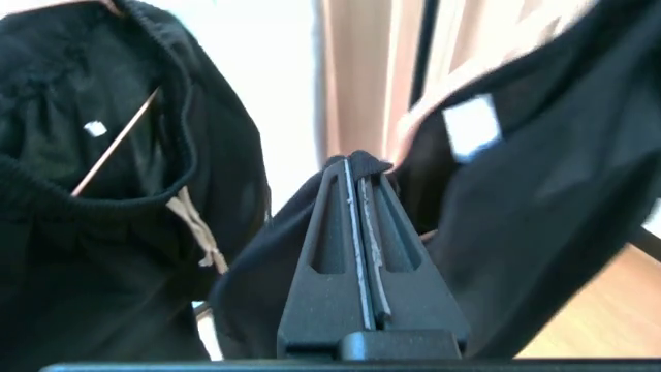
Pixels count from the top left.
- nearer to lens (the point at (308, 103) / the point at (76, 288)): the point at (76, 288)
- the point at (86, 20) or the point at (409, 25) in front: the point at (86, 20)
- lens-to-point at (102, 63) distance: 29.9 centimetres
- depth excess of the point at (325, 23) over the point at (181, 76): 22.0 centimetres
